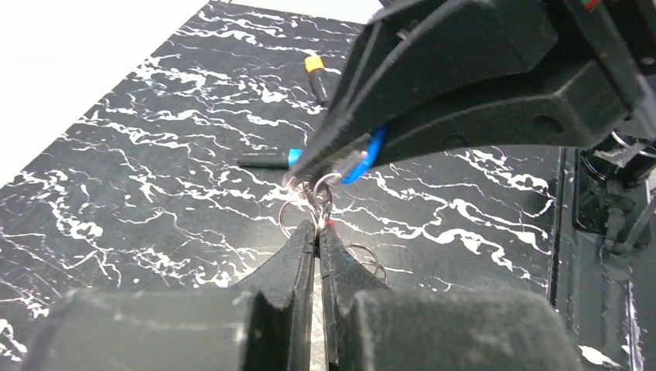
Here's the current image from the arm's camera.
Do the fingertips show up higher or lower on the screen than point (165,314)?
higher
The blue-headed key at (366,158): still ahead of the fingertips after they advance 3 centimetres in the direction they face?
no
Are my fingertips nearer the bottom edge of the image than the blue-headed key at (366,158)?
yes
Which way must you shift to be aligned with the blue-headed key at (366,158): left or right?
right
